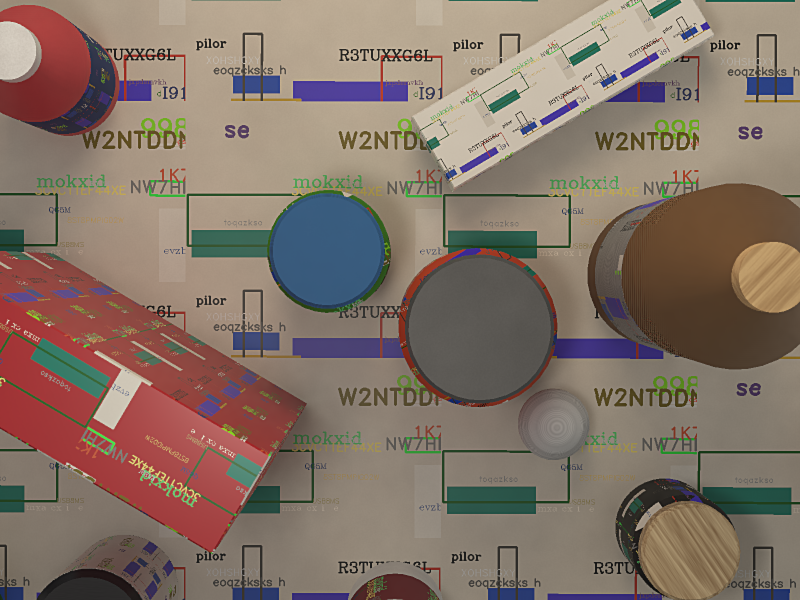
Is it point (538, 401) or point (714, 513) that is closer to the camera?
point (714, 513)

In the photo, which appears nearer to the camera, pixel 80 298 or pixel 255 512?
pixel 80 298

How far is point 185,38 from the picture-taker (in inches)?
39.70

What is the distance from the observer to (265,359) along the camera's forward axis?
39.84 inches

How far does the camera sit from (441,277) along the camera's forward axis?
0.90 metres

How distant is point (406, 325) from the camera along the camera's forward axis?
0.90 m

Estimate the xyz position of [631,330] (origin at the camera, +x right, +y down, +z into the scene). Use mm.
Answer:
(127, 17, 903)

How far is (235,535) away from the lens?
101.4cm

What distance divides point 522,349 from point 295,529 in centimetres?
21.0

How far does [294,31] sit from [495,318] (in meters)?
0.24

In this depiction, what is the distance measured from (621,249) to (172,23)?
0.32m

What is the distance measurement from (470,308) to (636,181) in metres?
0.17

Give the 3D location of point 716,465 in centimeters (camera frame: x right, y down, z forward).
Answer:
(19.4, 10.2, 101.3)

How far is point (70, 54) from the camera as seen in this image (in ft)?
2.92

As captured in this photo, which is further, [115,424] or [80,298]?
[80,298]

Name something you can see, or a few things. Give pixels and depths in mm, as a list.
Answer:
- bottle (53, 72): 880 mm
- box (555, 83): 972 mm

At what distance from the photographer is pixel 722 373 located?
3.321 ft

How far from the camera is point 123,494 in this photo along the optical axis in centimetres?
73.0
